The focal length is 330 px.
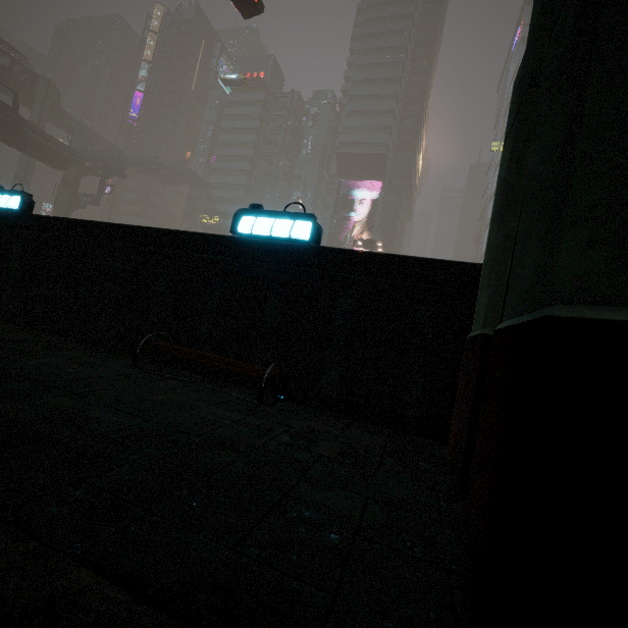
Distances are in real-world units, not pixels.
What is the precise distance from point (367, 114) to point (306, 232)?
64.4 m

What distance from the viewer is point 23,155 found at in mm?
52212

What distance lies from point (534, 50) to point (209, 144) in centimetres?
8100

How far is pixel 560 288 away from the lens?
113cm

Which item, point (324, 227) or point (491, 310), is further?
point (324, 227)

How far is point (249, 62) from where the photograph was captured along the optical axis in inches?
2683

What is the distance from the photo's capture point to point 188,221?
2773 inches

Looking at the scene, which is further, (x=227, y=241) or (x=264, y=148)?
(x=264, y=148)

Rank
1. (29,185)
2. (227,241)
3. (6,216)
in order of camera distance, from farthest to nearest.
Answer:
(29,185) > (6,216) > (227,241)

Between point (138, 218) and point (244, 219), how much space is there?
275 ft

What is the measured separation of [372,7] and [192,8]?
4693 cm

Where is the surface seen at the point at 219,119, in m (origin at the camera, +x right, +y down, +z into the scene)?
(-21.13, -43.66, 72.36)

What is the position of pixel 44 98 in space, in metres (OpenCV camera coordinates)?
(-44.39, -35.66, 53.29)

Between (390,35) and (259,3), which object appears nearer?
(259,3)

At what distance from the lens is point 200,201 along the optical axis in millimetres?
71173

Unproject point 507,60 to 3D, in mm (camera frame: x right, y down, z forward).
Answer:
(45387, -59885, 75864)

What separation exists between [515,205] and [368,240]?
42360 mm

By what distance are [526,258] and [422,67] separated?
78.5m

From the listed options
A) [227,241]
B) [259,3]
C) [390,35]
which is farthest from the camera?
[390,35]

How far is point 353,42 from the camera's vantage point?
66436mm

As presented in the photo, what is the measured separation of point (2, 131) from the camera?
122ft

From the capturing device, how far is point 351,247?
78.6m

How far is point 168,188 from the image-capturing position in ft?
261
